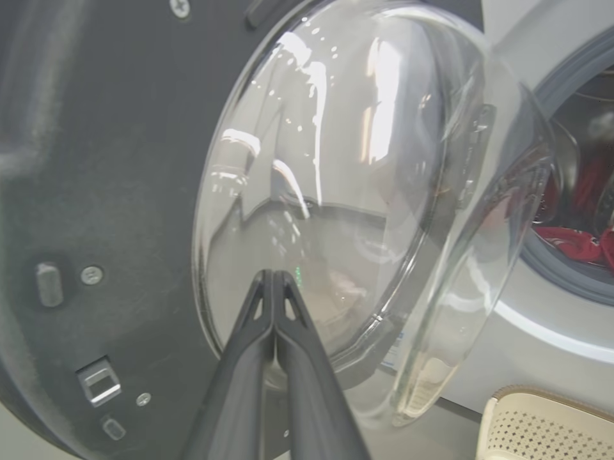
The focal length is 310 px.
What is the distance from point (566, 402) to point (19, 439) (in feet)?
2.638

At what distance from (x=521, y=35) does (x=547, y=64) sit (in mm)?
42

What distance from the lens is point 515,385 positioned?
0.514m

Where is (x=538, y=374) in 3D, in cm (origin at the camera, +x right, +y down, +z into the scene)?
(35.2, 22.0, 49.4)

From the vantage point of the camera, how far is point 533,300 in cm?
46.5

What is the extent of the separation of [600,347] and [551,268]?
0.125 m

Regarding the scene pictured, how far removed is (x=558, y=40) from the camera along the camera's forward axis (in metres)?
0.354

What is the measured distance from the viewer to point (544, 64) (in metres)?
0.368

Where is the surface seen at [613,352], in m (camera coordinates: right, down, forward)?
(0.405, 0.162, 0.431)

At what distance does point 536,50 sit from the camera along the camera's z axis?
1.199ft

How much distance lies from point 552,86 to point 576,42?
0.146 ft

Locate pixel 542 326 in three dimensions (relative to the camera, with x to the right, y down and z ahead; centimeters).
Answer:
(33.3, 13.7, 46.6)

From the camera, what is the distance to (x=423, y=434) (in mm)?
510

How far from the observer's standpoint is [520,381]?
1.668ft

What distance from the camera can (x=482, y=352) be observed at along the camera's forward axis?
524mm

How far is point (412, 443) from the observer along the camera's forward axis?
1.630ft
